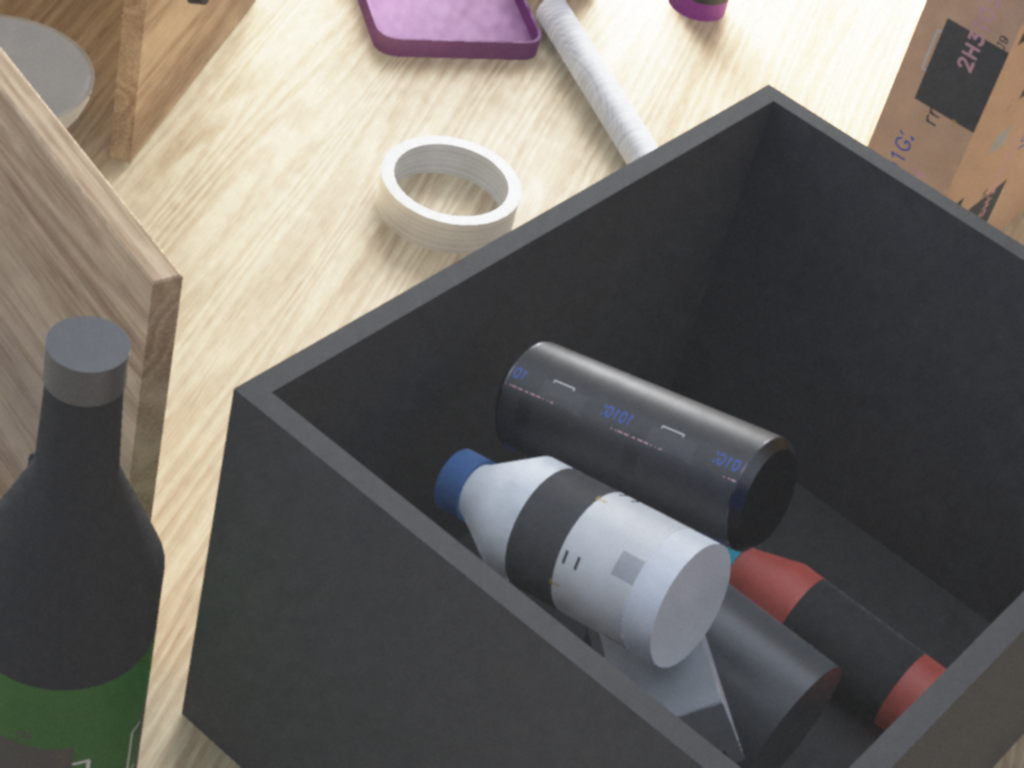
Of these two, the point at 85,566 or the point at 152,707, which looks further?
the point at 152,707

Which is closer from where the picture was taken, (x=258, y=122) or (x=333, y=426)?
(x=333, y=426)

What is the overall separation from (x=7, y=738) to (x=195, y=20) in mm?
625

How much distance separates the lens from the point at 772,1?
1.61 m

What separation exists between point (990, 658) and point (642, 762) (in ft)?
0.51

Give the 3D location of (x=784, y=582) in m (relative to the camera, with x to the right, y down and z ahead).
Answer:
(0.144, 0.105, 1.073)

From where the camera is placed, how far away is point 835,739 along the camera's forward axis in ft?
3.47

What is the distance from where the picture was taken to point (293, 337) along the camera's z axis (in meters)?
1.20

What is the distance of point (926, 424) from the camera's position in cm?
111.5

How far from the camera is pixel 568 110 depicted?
56.57 inches

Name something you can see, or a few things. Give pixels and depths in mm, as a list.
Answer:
- bottle [77,570]: 766 mm
- can [648,444]: 873 mm

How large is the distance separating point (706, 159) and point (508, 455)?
7.47 inches

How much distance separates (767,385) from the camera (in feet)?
3.87

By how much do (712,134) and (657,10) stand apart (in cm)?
53.2

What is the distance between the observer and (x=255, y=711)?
3.084 feet

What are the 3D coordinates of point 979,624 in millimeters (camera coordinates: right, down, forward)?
(264, 136, 1142)

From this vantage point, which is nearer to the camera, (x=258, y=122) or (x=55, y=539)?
(x=55, y=539)

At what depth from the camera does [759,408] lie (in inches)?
46.90
